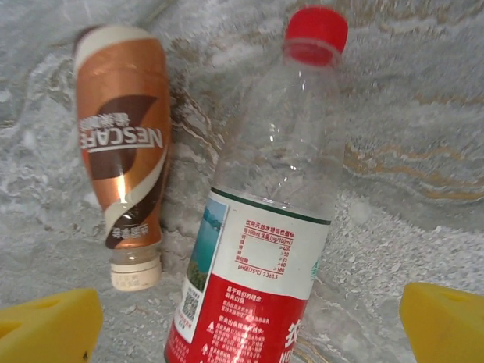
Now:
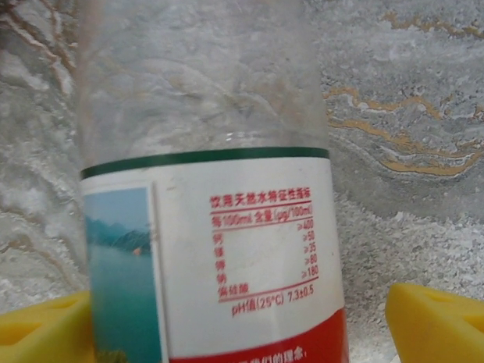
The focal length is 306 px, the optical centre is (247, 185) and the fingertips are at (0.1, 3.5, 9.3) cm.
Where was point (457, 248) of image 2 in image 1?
out of view
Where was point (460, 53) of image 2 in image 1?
[472, 115]
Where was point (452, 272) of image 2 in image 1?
out of view
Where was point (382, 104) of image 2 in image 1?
[418, 155]
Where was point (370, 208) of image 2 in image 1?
[416, 224]
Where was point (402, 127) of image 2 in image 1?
[434, 168]
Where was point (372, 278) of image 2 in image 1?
[422, 272]
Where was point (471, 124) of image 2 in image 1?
out of view
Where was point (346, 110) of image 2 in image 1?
[393, 160]
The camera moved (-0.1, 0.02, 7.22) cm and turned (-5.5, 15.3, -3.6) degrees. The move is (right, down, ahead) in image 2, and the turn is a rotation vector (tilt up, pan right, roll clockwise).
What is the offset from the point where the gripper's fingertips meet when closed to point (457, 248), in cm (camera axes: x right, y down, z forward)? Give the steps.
Match in image 1: out of view, so can't triangulate
Depth: about 10.6 cm
Right of the camera = (x - centre x) * depth / focal length = (457 - 247) * 10.6 / 306 = 7.3 cm
Down from the camera = (y - centre y) * depth / focal length = (248 - 185) * 10.6 / 306 = 2.2 cm
From the fingertips = (right, down, depth) - fingertips = (7.3, 2.2, 10.6) - (0.1, 3.5, 9.3) = (7.2, -1.3, 1.3) cm
Between the fingers? no
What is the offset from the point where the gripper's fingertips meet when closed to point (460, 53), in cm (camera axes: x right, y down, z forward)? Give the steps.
Match in image 1: (472, 115)
Lens distortion: small
With the camera's turn undone = (472, 115) rotated by (5.5, -15.3, 3.6) degrees = (372, 106)
Shift in x = 372 - 460 = -88 px
Pixels from centre = 372 - 247 = 125 px
Depth = (focal length * move right - pixels from centre * move ahead) / shift = (306 * (-0.1) - 125 * 7.22) / (-88) = (-30.6 - 902.5) / (-88) = -933.1 / (-88) = 10.6 cm
Right of the camera = (x - centre x) * depth / focal length = (460 - 247) * 10.6 / 306 = 7.4 cm
Down from the camera = (y - centre y) * depth / focal length = (53 - 185) * 10.6 / 306 = -4.6 cm
From the fingertips = (right, down, depth) - fingertips = (7.4, -4.6, 10.6) - (0.1, 3.5, 9.3) = (7.3, -8.1, 1.3) cm
Between the fingers? no
